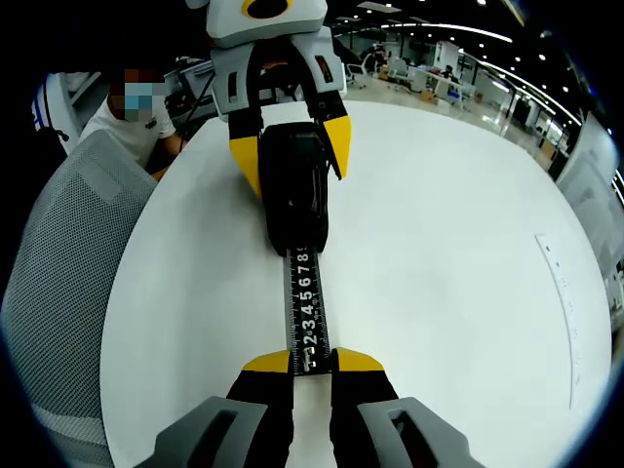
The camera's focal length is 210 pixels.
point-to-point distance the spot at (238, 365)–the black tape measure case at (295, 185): 13 centimeters
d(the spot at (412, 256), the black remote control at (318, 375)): Black remote control not found
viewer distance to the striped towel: Striped towel not found
